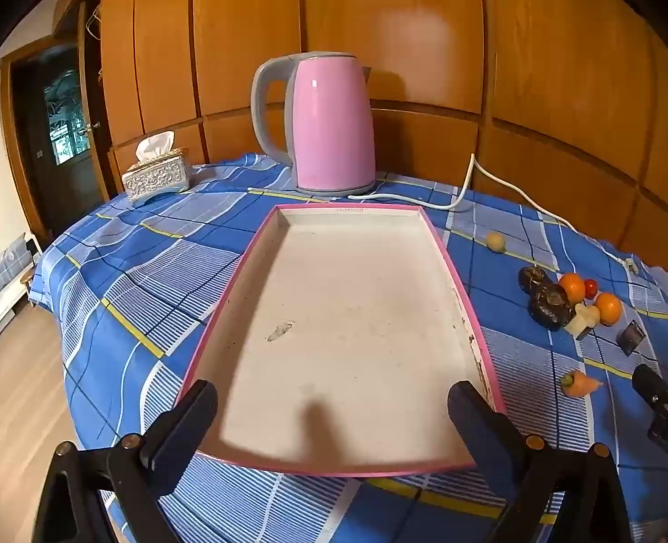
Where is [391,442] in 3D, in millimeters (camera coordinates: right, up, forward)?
(34, -99, 138)

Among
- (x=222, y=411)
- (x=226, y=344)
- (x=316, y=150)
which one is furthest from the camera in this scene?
(x=316, y=150)

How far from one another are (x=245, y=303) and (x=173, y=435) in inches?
6.94

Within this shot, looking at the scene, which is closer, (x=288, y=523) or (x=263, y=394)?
(x=288, y=523)

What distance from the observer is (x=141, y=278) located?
0.951 feet

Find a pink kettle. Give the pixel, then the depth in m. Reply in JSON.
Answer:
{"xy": [329, 125], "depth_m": 0.374}

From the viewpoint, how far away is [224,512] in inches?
4.48

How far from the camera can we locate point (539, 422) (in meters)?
0.14

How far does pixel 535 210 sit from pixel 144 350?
62.8cm

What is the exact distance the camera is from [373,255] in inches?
11.73

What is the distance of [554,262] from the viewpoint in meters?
0.31

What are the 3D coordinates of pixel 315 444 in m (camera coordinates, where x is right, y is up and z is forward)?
(-0.011, -0.100, 0.138)

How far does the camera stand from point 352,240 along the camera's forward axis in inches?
12.73

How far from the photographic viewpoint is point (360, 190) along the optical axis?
44.1 cm

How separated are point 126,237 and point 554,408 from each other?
62.7 cm

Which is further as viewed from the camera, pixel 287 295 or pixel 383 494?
pixel 287 295

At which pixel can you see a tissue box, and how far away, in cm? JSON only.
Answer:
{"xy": [156, 174], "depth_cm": 53.2}

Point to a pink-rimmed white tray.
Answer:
(451, 260)

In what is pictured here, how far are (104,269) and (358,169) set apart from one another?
0.43m

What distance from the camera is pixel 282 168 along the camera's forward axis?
0.59 m
